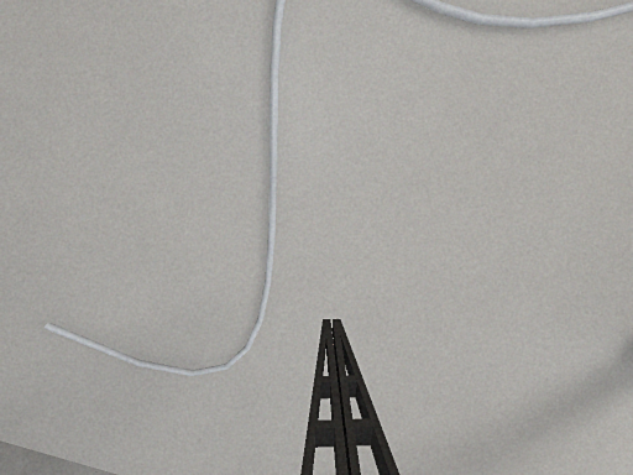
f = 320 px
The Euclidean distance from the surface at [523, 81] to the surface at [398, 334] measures 0.174 meters.
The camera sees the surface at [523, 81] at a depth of 0.162 meters.
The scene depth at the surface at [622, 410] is 0.303 meters.
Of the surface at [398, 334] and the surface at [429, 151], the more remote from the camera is the surface at [398, 334].
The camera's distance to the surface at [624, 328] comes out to 0.252 meters.
